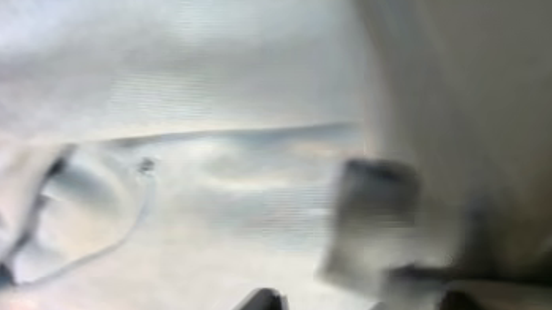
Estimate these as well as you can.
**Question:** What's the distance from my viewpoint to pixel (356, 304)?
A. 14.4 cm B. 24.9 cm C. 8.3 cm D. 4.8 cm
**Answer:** A.

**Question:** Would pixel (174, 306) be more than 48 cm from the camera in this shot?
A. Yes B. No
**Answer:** B.

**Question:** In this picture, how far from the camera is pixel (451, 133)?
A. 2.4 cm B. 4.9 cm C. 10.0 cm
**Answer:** C.

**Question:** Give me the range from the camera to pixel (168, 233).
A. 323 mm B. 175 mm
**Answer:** B.

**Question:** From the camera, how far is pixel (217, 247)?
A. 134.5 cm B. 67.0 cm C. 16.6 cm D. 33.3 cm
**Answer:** C.

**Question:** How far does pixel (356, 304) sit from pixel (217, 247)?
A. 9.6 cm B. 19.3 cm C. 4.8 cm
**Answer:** C.

